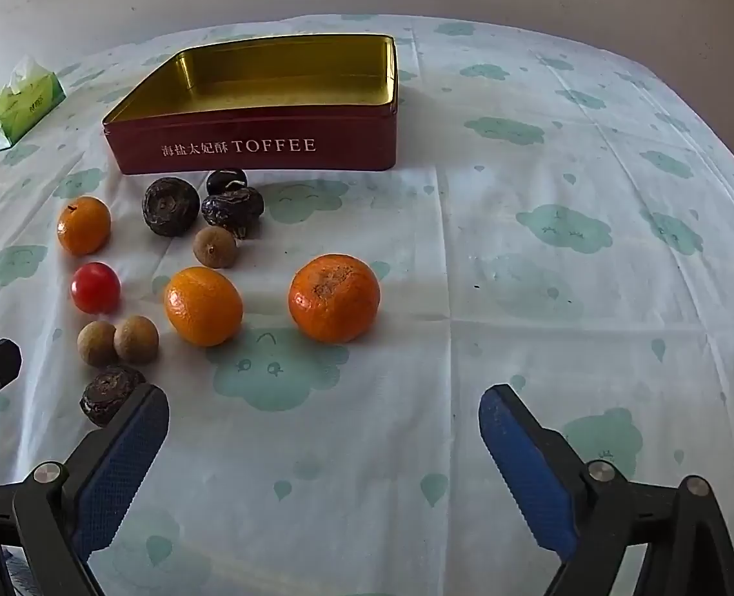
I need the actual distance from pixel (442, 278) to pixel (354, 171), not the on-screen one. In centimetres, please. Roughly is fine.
Somewhere around 11 cm.
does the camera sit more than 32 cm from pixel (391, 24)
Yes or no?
Yes.
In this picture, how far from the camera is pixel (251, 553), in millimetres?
Close to 129 mm.
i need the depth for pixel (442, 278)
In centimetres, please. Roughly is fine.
Roughly 21 cm.
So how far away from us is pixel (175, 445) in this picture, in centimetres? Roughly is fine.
The depth is 16 cm.
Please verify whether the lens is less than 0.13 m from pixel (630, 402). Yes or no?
No.
